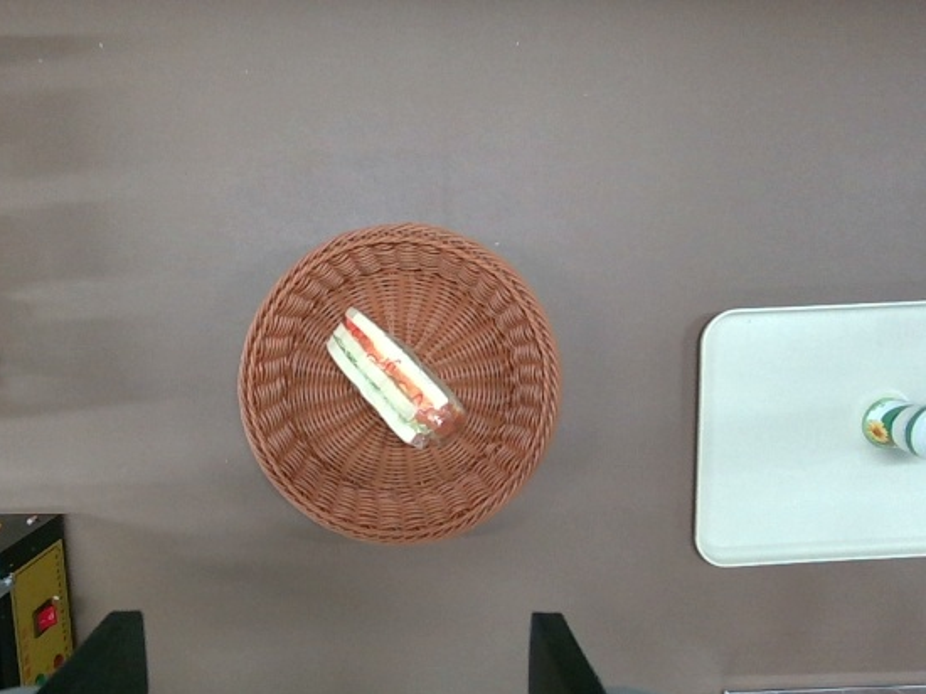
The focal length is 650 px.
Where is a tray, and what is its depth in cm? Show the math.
Position in the image: (792, 440)
Opposite edges: (809, 307), (809, 561)
Size in pixels = 561 - 307 = 254 px
Real size ~ 25.5 cm
Distance from the camera = focal length * real size / size in pixels = 650 * 25.5 / 254 = 65.3 cm
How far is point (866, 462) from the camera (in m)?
0.65
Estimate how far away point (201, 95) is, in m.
0.58
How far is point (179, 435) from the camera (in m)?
0.63
